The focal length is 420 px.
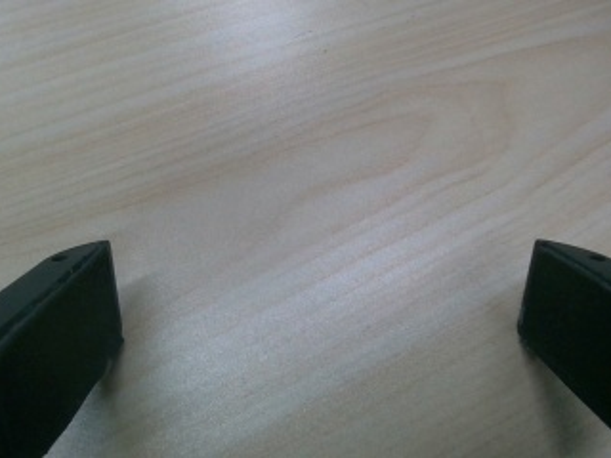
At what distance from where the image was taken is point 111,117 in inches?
5.46

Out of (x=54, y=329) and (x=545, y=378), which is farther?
(x=545, y=378)

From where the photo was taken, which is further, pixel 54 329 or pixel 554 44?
pixel 554 44

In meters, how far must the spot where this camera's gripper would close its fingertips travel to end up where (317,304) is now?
0.015

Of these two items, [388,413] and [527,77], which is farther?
[527,77]

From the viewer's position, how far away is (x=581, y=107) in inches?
6.31

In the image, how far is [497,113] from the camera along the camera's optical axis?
0.156m

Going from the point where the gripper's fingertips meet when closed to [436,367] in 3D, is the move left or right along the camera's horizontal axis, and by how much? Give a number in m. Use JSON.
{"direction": "right", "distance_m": 0.034}

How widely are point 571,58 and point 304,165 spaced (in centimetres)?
12.1

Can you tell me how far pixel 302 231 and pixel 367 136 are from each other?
44 mm

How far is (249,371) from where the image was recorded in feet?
0.360

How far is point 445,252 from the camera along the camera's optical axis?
13.0 cm

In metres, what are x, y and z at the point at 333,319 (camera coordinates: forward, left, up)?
(0.118, -0.008, -0.026)

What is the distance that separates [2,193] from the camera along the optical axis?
0.402 ft

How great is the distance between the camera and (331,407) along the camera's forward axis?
0.108 m

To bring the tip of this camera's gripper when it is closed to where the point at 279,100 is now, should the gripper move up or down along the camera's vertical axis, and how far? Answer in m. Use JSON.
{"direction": "up", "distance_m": 0.054}

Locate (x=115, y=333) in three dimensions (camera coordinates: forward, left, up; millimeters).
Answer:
(85, 40, -22)

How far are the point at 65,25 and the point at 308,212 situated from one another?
122mm

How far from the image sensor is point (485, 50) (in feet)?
0.555

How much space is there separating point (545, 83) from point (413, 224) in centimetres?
8.5

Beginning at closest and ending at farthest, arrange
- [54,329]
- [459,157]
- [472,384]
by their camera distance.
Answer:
[54,329]
[472,384]
[459,157]

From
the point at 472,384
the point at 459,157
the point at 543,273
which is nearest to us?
the point at 543,273

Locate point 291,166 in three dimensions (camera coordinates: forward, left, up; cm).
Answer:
(13.7, 0.5, 2.1)

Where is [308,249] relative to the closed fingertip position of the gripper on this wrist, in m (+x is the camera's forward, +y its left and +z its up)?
(0.012, 0.001, 0.001)

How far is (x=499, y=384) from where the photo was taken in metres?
0.115
